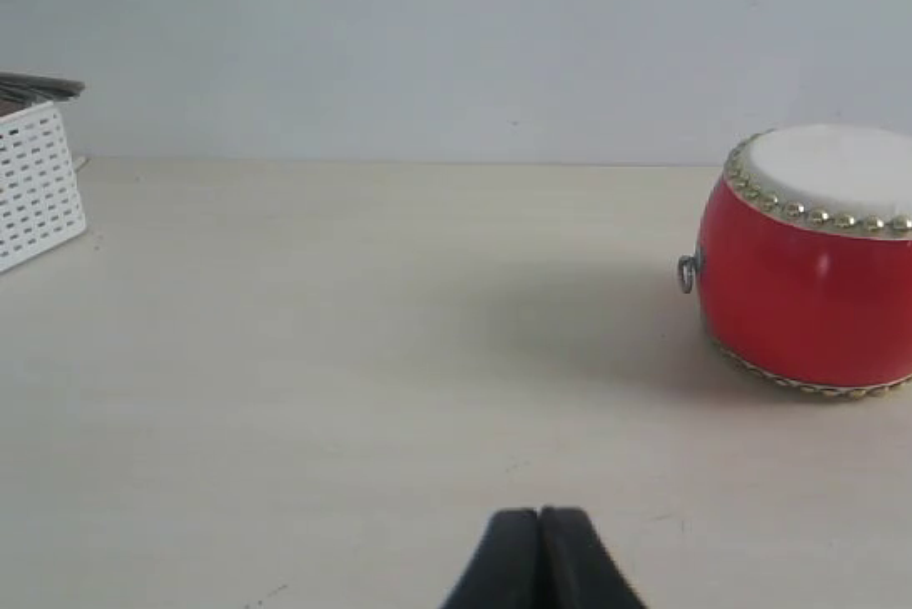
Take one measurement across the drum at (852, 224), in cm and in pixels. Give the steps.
Real size ≈ 14.3 cm
Opposite edges: (778, 382), (895, 134)
Apparent size = sqrt((895 - 778)^2 + (382 - 134)^2) = 274 px
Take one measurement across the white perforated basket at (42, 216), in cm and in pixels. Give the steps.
Real size ≈ 9.3 cm
Opposite edges: (43, 104), (43, 251)
Apparent size = 251 - 104 = 147 px
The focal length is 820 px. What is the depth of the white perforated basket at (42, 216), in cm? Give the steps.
Distance from the camera = focal length * real size / apparent size = 820 * 9.3 / 147 = 51.9 cm
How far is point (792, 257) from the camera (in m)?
0.379
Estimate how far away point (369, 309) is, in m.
0.492
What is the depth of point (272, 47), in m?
0.618
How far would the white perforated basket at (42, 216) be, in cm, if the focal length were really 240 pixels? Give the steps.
Distance from the camera = focal length * real size / apparent size = 240 * 9.3 / 147 = 15.2 cm
